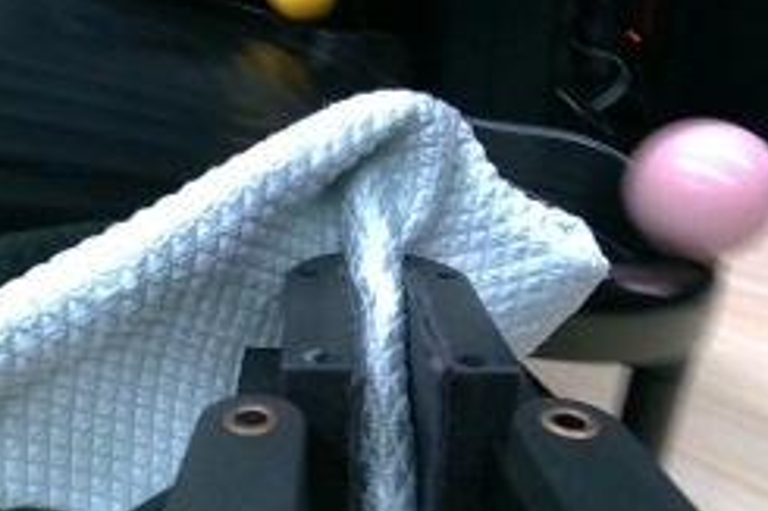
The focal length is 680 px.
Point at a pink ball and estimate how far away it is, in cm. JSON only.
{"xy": [703, 183], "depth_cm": 17.9}
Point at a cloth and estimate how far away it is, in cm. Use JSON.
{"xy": [158, 340], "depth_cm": 9.8}
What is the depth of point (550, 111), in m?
1.330
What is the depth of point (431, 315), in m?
0.083
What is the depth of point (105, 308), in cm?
9.1
